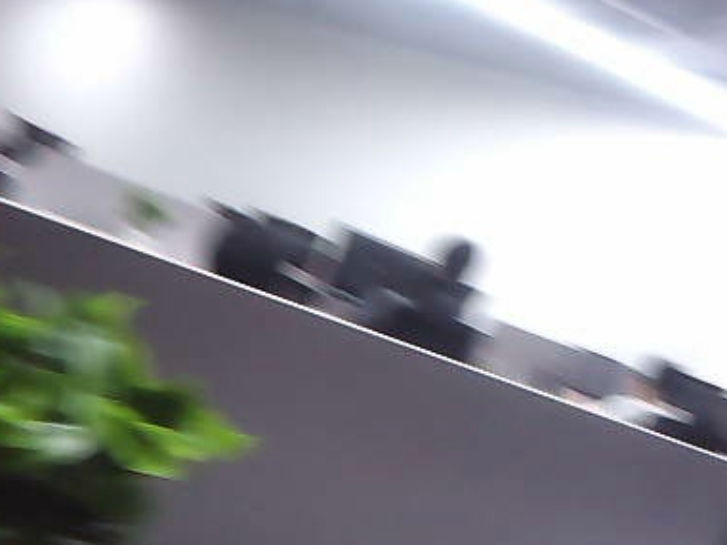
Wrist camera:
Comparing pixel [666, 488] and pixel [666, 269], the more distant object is pixel [666, 269].
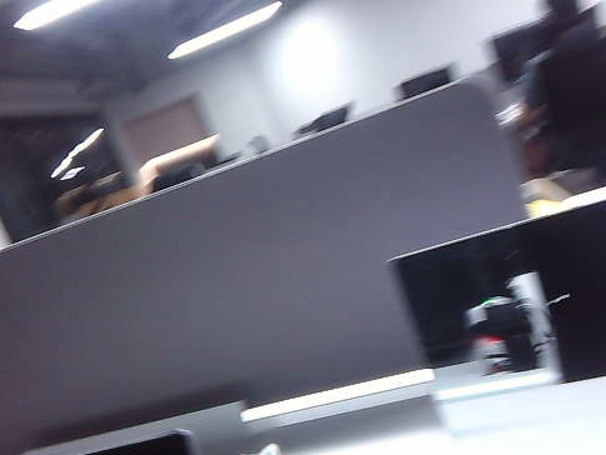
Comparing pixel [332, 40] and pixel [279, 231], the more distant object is pixel [332, 40].
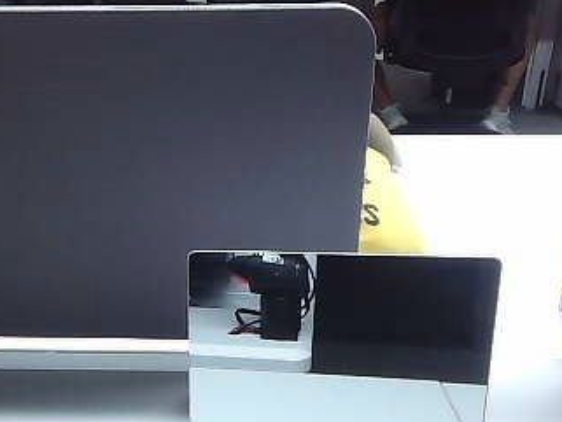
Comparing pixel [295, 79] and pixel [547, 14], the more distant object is pixel [547, 14].
